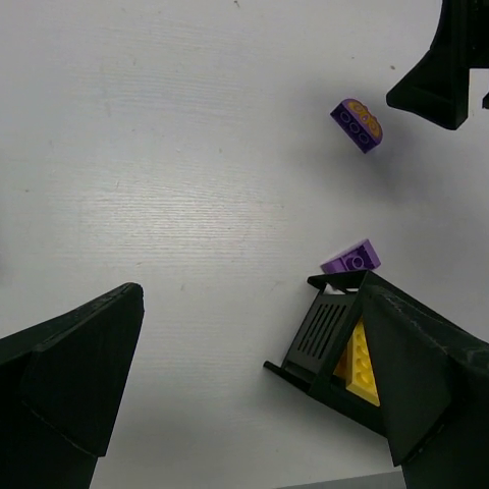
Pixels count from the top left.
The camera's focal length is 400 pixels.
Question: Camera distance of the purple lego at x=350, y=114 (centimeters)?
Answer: About 44.6 cm from the camera.

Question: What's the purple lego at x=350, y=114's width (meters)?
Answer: 0.033 m or so.

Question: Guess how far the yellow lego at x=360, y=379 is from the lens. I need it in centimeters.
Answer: I'd estimate 32.4 cm.

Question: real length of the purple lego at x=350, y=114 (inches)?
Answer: It comes to about 2.4 in.

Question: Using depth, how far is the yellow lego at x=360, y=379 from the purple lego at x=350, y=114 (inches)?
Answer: roughly 11.2 in

